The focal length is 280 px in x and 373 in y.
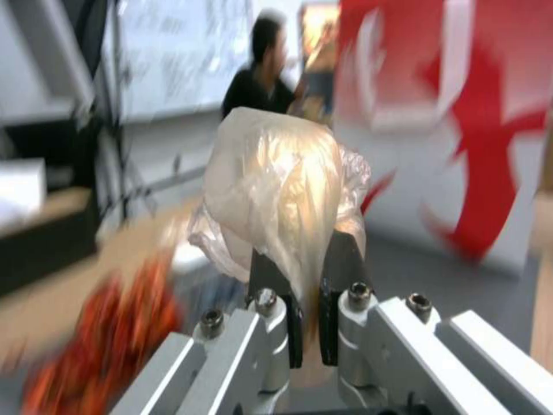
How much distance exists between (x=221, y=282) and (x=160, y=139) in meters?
2.465

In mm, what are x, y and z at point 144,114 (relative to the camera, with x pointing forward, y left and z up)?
(2224, 1047, 572)

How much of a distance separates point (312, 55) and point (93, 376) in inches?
59.71

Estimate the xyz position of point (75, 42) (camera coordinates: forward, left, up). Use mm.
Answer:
(918, 664, 418)

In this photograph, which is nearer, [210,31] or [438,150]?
[438,150]

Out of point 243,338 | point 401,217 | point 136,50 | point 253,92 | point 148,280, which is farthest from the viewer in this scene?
point 136,50

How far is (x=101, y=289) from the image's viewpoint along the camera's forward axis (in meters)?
0.323

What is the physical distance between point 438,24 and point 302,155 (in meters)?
0.314

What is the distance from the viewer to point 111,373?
0.828ft

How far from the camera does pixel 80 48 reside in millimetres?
935

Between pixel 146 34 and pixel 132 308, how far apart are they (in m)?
2.306

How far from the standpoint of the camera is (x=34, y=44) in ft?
3.121

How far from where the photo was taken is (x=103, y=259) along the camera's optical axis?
48.1cm

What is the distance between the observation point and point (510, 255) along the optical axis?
351 millimetres

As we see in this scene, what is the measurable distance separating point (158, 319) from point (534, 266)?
45.3 cm

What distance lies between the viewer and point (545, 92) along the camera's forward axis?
0.975 feet

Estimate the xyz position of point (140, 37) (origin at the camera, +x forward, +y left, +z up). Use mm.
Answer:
(2113, 1028, 990)

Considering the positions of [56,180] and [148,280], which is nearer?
[148,280]

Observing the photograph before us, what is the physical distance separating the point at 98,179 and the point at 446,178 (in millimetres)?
2177

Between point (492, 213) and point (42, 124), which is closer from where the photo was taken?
point (492, 213)

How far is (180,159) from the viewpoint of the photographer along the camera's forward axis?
2727 mm

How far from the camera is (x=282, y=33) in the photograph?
167.4 centimetres

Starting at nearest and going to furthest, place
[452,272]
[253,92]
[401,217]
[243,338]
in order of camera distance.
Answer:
1. [243,338]
2. [452,272]
3. [401,217]
4. [253,92]
